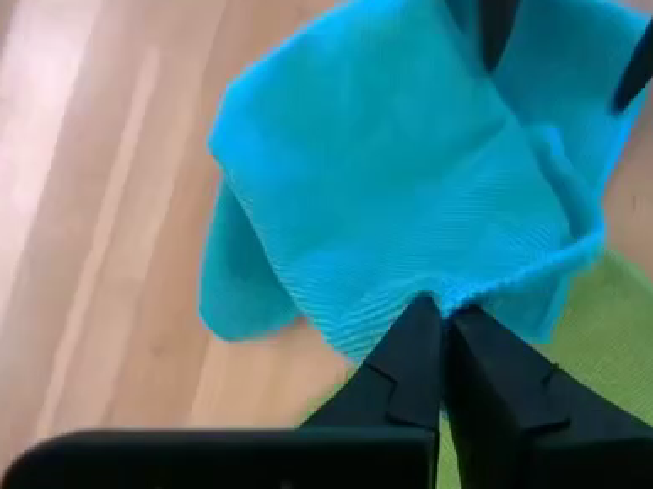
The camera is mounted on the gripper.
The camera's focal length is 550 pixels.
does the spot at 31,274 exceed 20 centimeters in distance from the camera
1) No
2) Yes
2)
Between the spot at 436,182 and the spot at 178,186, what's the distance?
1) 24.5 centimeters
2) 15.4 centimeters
2)
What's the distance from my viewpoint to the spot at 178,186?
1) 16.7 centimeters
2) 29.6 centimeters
2)
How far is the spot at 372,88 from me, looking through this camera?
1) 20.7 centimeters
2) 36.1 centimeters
1)
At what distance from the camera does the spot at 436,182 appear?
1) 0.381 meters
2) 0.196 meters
2)
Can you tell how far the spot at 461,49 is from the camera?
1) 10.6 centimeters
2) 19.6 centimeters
2)
